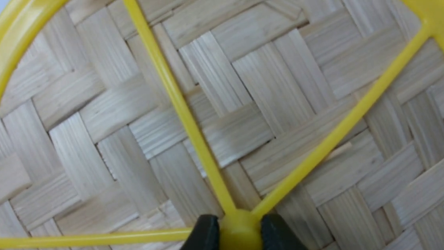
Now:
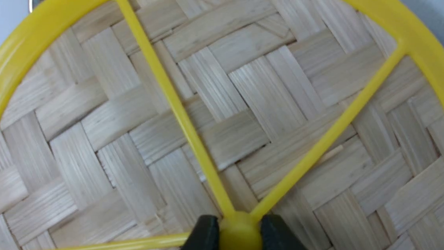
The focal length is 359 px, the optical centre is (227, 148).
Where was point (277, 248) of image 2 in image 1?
on the gripper
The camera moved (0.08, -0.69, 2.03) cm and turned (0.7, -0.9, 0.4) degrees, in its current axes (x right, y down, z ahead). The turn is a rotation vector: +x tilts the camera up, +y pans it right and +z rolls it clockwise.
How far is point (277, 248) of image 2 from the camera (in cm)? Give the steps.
Same point in image 1: it moves with the camera, so can't triangulate
Depth by eye ≈ 9.2 cm
